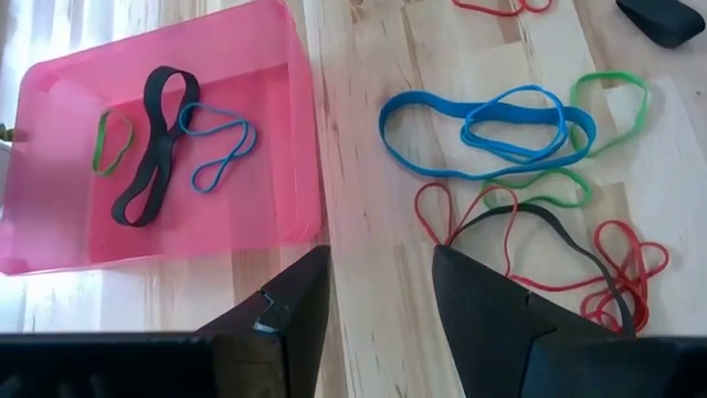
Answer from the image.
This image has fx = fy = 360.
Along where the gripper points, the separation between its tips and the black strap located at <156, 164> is 22.5 cm.
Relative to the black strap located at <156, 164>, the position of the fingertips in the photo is lower.
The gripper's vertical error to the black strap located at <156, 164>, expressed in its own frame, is 2.4 cm down.
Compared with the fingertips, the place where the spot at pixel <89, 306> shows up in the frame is lower.
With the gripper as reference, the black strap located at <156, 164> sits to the left.
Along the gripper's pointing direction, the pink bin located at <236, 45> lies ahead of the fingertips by 23.4 cm.
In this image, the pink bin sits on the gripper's left.
